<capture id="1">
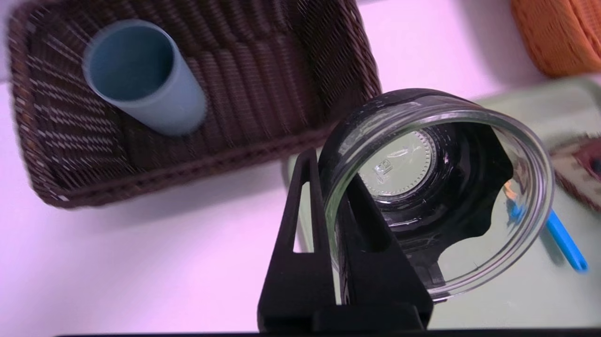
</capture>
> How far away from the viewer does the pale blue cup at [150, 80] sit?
31.2 centimeters.
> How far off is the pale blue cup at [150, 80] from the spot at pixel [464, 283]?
32.5 centimeters.
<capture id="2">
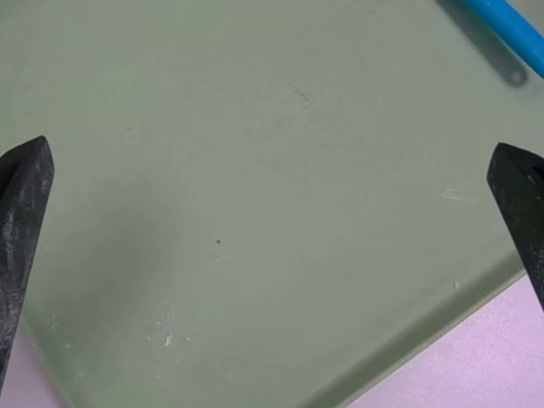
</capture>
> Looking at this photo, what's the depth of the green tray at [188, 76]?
27.1 centimeters.
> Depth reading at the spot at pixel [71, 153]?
25.7 centimeters.
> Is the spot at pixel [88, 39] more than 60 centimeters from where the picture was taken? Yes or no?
No.
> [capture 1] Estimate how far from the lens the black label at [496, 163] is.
11.6 centimeters.
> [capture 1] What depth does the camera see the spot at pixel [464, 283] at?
11.7 centimeters.
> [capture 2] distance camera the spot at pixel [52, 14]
26.4 centimeters.
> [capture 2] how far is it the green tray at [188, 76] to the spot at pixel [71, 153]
6.5 centimeters.
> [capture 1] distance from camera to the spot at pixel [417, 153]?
13.2 centimeters.
